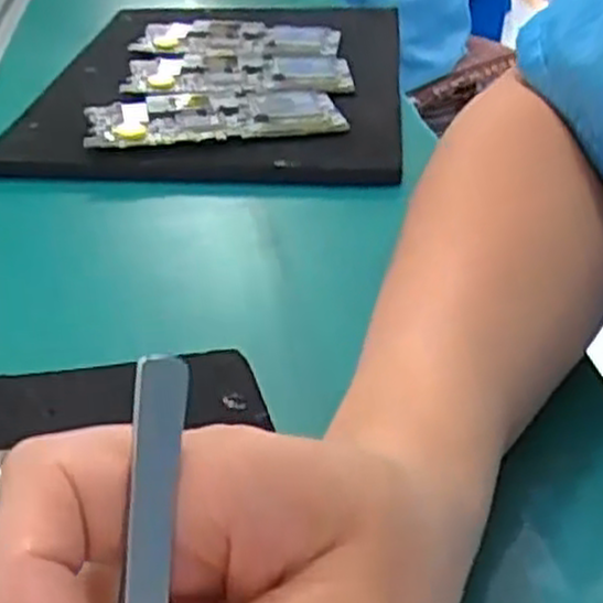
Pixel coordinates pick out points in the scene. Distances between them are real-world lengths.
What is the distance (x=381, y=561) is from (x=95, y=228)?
35.6 centimetres

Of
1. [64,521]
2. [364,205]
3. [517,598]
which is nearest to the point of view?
[64,521]

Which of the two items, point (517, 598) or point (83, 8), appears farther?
point (83, 8)

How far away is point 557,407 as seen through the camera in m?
0.312

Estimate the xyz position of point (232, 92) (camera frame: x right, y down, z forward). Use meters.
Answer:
(-0.046, -0.139, 0.574)

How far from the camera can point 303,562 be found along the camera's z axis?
175 millimetres

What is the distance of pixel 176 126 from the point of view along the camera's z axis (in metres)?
0.519

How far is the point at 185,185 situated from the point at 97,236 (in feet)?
0.191

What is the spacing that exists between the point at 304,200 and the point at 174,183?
0.252 ft

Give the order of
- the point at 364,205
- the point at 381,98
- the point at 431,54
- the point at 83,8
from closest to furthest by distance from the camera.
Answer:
the point at 364,205 → the point at 381,98 → the point at 83,8 → the point at 431,54

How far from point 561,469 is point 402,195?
0.731 feet

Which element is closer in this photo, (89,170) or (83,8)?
(89,170)

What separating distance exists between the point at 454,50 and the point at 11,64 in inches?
25.87

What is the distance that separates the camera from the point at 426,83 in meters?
1.269

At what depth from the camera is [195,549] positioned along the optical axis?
16.7 centimetres

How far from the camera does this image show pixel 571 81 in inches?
12.76

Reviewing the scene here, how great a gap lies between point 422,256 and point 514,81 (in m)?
0.097

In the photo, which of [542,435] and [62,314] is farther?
[62,314]

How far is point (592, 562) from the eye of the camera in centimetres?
26.9

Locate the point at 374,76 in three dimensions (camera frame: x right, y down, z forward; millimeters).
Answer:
(50, -156, 607)

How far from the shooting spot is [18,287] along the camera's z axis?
47.7 centimetres

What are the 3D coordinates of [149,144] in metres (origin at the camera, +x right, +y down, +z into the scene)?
(-0.089, -0.092, 0.504)

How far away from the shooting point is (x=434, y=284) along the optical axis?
0.309 metres
